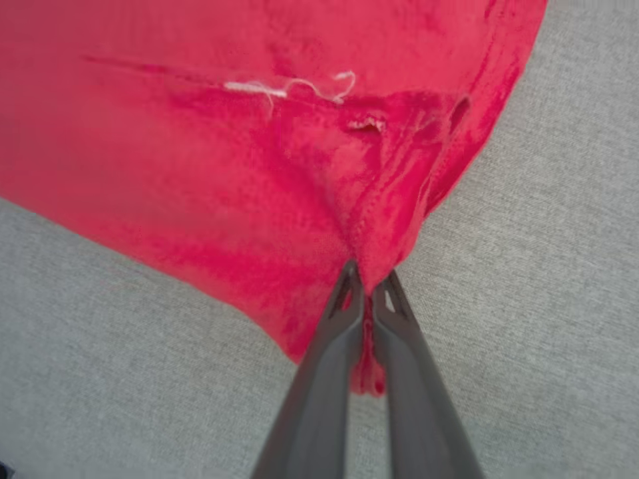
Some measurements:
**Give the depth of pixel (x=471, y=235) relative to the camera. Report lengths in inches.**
About 5.2in

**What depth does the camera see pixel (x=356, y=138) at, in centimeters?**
About 12.5cm

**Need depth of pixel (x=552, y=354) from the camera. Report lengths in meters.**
About 0.123m

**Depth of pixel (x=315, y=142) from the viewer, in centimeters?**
About 12.9cm

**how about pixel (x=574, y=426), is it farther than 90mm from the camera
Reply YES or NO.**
YES

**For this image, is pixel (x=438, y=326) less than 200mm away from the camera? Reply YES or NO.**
YES

